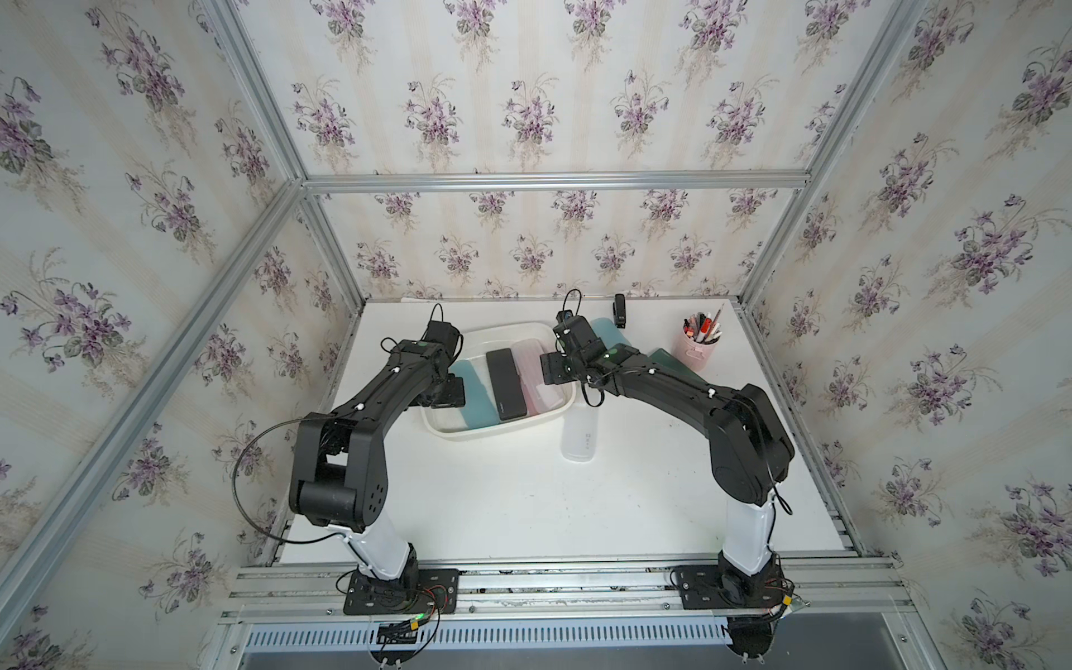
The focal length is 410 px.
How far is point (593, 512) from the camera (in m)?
0.844
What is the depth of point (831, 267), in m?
0.942
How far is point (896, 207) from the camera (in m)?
0.777
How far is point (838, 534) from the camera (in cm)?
82.7
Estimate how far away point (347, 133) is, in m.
0.891
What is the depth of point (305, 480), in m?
0.468
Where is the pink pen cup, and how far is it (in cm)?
(700, 333), 101.1 cm
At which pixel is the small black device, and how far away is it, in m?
(620, 307), 1.184 m
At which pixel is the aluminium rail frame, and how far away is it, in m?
(846, 614), 0.761 m
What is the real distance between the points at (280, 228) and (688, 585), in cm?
106.3
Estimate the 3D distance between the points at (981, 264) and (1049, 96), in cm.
22.8
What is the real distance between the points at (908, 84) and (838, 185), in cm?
21.7
